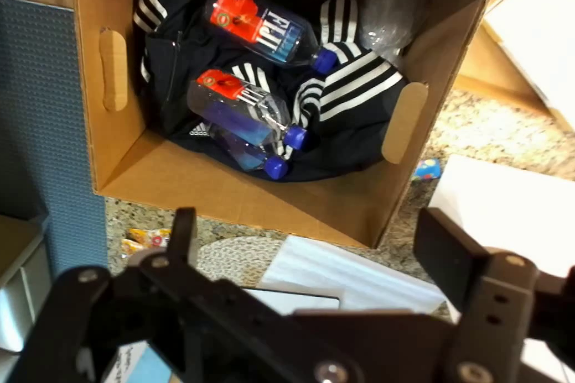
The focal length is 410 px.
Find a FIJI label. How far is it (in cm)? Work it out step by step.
Position in the image: (268, 31)
Opposite edges: (246, 40), (264, 9)
Size in pixels = √((264 − 246)² + (40 − 9)²) = 36 px
Actual size ≈ 4.3 cm
Distance = focal length × actual size ÷ size in pixels = 410 × 4.3 ÷ 36 = 49.0 cm
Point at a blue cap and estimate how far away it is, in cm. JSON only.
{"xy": [276, 163], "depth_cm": 57.7}
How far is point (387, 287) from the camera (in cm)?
73.5
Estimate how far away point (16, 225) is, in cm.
212.3
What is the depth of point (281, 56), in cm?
51.5
